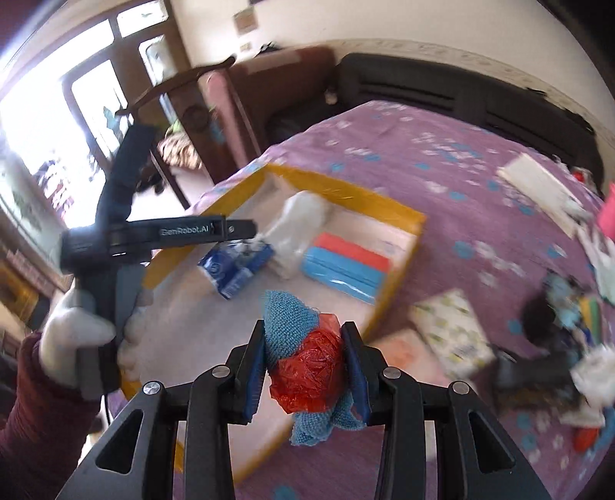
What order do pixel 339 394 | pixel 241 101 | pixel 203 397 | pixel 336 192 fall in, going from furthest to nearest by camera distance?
pixel 241 101
pixel 336 192
pixel 339 394
pixel 203 397

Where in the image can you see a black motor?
[538, 315]

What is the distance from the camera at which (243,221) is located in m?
0.211

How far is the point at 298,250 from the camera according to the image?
25.3 cm

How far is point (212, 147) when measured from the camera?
72.5 centimetres

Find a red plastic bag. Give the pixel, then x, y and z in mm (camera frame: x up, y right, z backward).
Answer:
[308, 365], at (-44, 2, -97)

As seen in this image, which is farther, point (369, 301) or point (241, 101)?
point (241, 101)

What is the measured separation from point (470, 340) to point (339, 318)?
0.392ft

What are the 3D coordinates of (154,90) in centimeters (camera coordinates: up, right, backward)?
(55.6, -47.4, -47.8)

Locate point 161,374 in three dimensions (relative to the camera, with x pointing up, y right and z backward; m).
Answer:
(-0.115, -0.150, -0.197)

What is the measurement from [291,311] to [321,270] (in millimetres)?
117

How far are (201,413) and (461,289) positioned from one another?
243 mm

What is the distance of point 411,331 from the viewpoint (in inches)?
6.76

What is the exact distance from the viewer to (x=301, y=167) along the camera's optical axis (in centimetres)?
35.4

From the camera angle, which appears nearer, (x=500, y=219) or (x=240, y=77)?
(x=500, y=219)

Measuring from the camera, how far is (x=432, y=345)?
160 millimetres

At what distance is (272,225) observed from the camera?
269 mm

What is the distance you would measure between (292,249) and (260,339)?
0.160 metres

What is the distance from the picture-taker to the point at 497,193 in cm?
27.0
